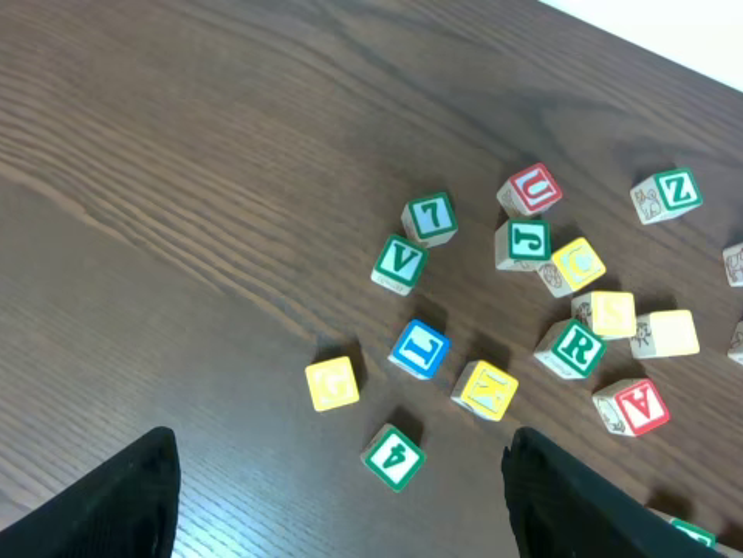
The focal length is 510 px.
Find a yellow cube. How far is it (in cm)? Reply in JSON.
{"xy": [332, 386], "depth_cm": 33.0}
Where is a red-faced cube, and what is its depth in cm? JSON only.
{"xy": [528, 194], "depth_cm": 36.2}
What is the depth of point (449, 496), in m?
0.345
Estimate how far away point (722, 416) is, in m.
0.360
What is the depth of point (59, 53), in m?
0.414
